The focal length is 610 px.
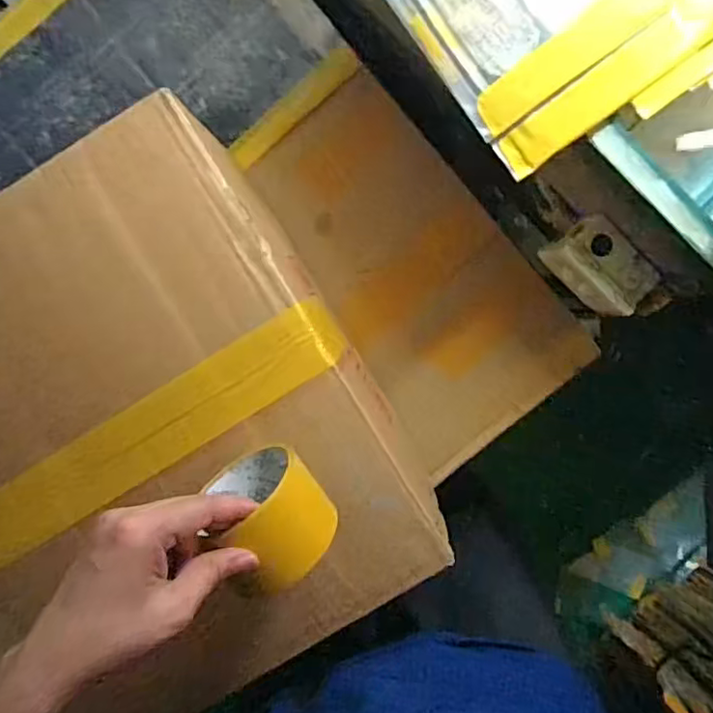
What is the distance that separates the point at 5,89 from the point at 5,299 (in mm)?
333

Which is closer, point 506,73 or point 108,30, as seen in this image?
point 506,73

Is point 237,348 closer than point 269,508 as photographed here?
No

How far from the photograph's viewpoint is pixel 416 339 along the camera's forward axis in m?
0.691

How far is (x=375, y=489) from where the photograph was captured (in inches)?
18.76

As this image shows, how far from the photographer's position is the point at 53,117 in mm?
668

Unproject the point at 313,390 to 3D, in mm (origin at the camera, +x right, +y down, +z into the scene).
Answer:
(-33, 27, 472)

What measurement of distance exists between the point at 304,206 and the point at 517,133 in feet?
0.880

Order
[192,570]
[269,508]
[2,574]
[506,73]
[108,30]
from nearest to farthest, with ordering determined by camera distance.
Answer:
[192,570] → [269,508] → [506,73] → [2,574] → [108,30]

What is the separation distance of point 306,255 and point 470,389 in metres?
0.238

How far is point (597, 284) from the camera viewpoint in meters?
0.551

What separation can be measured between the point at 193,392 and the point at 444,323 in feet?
1.052

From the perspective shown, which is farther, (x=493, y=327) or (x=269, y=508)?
(x=493, y=327)

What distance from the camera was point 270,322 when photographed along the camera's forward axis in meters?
0.462

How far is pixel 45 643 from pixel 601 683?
1.359ft

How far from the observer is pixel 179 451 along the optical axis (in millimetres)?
479

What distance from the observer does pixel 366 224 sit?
665 millimetres

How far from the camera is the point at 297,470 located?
39.9 centimetres

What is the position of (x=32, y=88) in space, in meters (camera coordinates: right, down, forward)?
(-0.352, -0.291, 0.661)

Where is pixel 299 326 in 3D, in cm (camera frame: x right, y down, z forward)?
(-4.3, -2.3, 46.5)

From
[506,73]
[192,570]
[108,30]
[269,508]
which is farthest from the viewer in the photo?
[108,30]

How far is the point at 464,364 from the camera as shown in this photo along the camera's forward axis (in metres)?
0.693

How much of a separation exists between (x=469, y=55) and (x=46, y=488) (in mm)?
470
